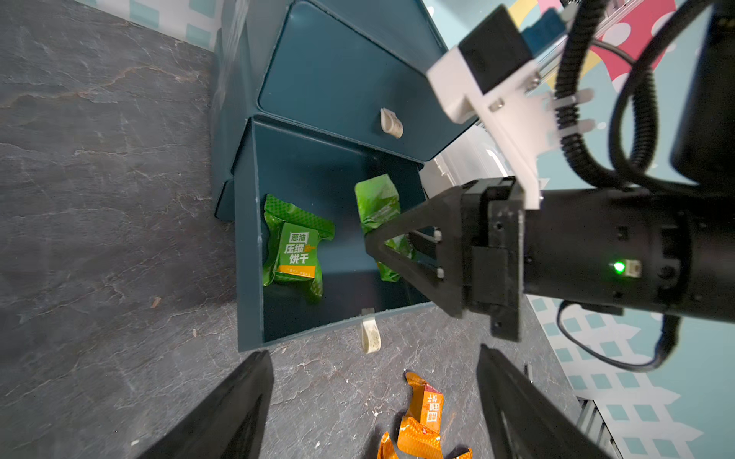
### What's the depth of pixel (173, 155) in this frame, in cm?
27.6

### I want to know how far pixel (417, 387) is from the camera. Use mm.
322

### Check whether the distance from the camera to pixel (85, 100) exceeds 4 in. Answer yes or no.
Yes.

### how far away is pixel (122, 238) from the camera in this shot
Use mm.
220

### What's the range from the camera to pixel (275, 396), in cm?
23.7

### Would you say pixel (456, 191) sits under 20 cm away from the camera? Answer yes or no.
Yes.

